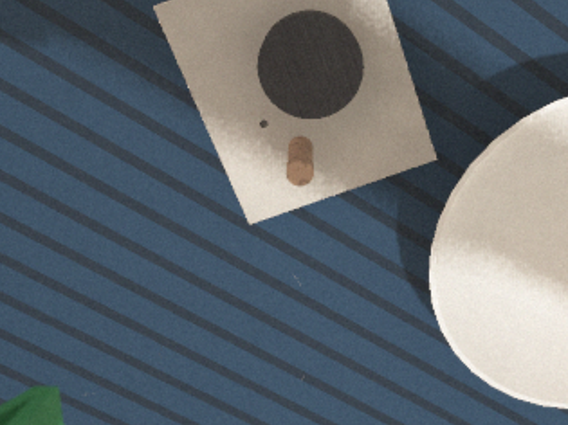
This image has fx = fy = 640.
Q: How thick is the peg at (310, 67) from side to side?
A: 4.8 cm
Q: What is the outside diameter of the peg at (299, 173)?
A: 1.2 cm
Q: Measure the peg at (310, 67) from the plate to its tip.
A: 1.4 cm
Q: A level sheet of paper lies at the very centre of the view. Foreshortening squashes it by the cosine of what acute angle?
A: 23°
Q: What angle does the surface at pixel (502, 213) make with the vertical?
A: 83°
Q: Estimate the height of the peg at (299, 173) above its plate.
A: 3.8 cm
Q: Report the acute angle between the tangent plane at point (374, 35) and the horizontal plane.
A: 0°
